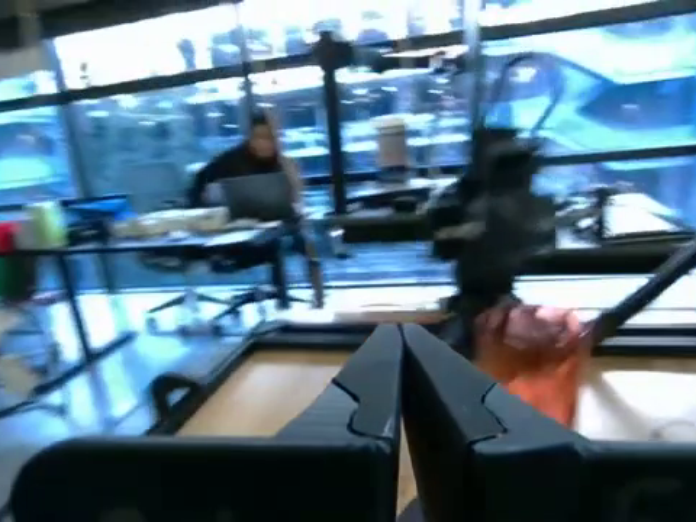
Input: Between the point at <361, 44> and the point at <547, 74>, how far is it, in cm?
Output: ~232 cm
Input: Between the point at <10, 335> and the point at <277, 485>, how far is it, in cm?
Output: ~284 cm
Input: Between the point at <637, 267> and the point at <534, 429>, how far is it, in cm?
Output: ~92 cm
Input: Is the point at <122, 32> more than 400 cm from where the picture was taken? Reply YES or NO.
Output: NO
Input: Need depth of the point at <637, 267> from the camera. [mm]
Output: ~831 mm
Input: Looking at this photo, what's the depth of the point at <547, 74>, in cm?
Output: ~289 cm
